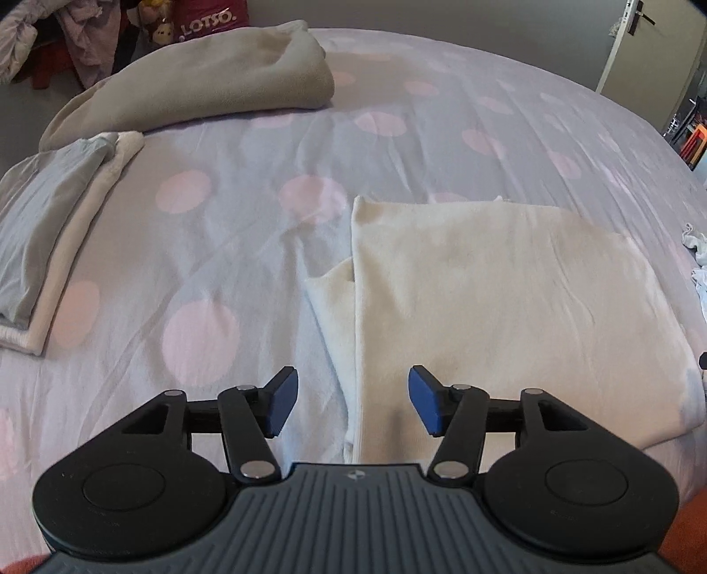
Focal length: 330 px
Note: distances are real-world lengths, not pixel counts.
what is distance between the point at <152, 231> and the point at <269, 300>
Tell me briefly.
About 0.161 m, straight-line.
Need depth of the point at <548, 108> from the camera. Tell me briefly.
Looks like 0.571 m.
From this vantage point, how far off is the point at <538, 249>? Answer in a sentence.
Its depth is about 0.311 m.
